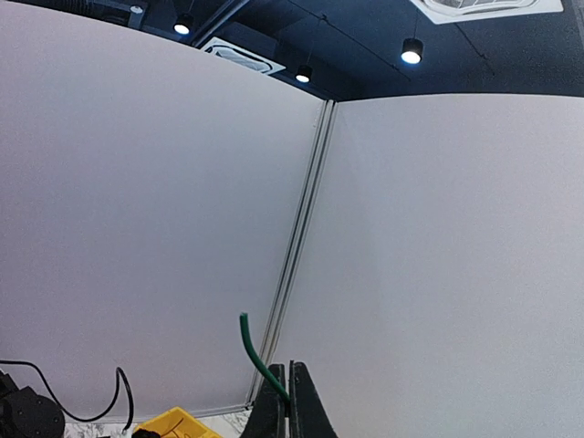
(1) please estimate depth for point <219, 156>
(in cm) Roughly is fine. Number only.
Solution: 73
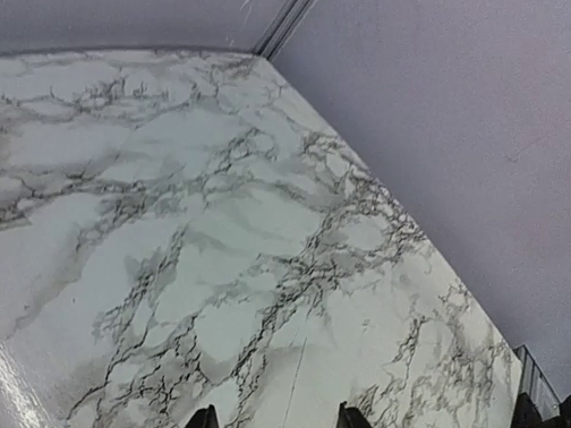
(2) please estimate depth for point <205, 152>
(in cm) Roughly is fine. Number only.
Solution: 40
